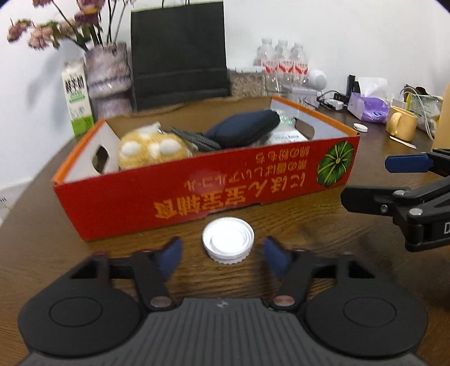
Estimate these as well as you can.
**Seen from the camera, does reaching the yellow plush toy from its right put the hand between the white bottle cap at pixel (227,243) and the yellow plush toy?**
yes

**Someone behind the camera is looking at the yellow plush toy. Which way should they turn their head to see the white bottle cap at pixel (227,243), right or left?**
right

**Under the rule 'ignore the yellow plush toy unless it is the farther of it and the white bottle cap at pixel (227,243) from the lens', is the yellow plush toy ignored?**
no

